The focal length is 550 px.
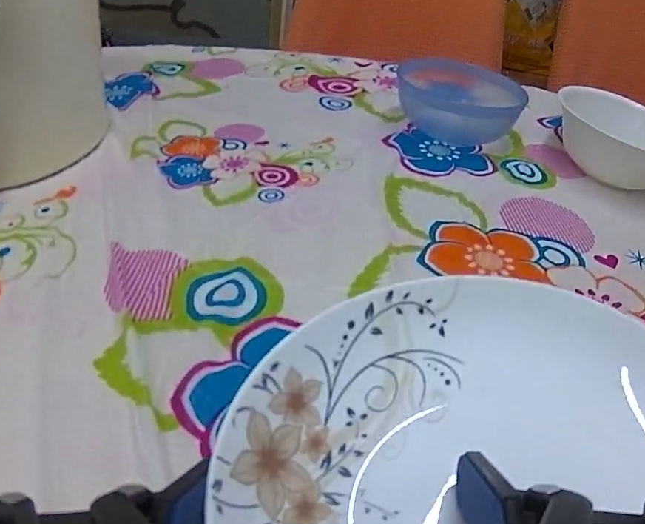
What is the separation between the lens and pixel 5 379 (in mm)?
203

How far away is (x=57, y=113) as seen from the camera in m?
0.31

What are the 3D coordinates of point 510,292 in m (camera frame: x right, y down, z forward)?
(0.064, 0.010, 0.180)

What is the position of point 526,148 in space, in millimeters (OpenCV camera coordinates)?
(155, -91, 401)

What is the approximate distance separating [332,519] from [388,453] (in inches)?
1.10

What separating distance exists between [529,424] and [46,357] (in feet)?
0.64

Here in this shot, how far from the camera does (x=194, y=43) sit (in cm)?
146.8

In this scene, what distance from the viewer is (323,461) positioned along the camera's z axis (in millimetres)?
147

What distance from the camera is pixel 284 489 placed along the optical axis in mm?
135

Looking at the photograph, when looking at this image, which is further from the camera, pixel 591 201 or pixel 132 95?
pixel 132 95

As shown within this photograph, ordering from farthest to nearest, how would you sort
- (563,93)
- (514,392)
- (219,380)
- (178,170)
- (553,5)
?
(553,5), (563,93), (178,170), (219,380), (514,392)

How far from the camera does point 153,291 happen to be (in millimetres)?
250

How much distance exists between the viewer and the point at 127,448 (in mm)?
185

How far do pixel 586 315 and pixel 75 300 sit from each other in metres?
0.22

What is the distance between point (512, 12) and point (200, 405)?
122.0 cm

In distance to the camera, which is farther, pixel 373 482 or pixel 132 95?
pixel 132 95

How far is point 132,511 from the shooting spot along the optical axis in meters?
0.09

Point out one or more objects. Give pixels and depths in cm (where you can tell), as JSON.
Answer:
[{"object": "flowered tablecloth", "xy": [208, 253], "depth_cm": 27.3}, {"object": "white bowl", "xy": [622, 146], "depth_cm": 33.0}, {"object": "cream thermos jug", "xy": [1, 31], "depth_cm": 25.3}, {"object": "blue bowl", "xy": [461, 99]}]
